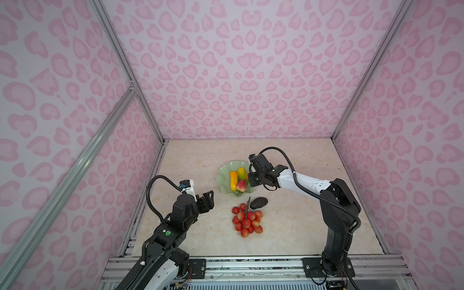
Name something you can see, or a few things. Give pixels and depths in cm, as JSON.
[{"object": "left aluminium frame strut", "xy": [131, 91], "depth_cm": 90.9}, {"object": "aluminium base rail", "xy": [227, 270], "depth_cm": 75.8}]
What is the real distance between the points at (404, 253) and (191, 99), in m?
1.258
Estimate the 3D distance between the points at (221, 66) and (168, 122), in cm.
50.8
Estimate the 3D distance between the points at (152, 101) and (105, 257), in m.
0.799
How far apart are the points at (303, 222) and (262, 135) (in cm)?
61.4
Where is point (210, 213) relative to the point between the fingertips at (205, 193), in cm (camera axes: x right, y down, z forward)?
0.6, 12.4, 11.0
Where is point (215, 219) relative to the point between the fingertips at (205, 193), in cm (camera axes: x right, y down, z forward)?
3.2, 14.3, 9.3
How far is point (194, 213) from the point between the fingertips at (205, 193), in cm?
18.5
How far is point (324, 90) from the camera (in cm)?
100.4
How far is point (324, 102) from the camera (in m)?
1.069
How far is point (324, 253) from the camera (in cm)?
65.0
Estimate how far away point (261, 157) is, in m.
0.734
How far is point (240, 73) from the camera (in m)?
0.941
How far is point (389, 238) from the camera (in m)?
0.835
